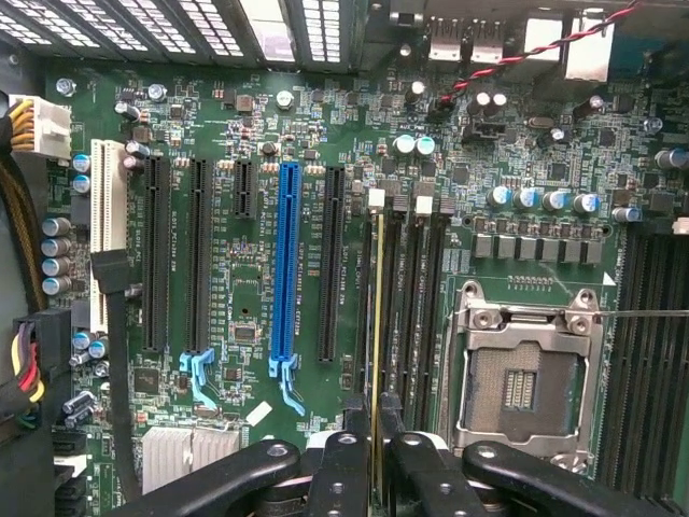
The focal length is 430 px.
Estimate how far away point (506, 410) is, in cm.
20.6
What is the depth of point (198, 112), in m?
0.195
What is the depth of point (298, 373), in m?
0.207
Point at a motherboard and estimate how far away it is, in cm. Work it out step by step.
Location: (295, 214)
Edges: (53, 288), (620, 285)
Span in pixels = sqrt((620 - 53)^2 + (288 - 285)^2) = 567 px
Actual span: about 26.9 cm
Depth = focal length * actual span / span in pixels = 430 * 26.9 / 567 = 20.4 cm
